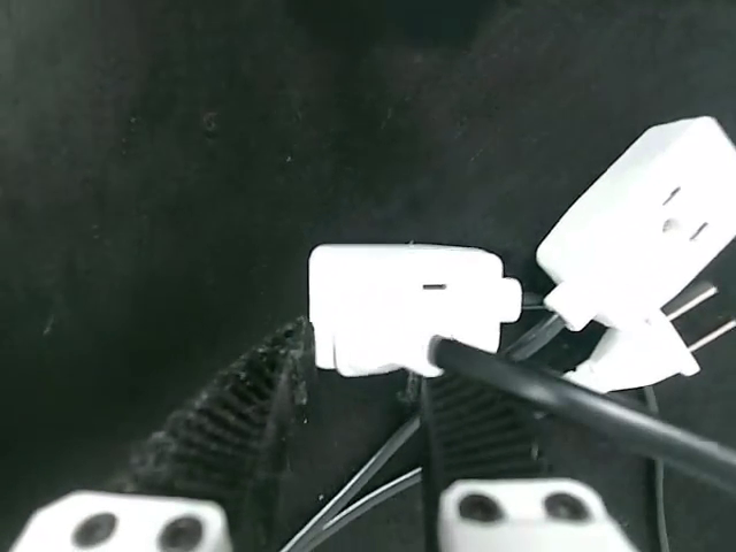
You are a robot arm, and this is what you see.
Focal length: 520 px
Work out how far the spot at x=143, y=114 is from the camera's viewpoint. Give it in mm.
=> 125
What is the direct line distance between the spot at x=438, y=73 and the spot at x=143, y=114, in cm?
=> 7.2
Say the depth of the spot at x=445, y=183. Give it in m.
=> 0.134
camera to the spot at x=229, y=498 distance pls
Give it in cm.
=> 7.9
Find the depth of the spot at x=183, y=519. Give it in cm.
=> 7.3
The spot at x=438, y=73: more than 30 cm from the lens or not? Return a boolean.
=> false
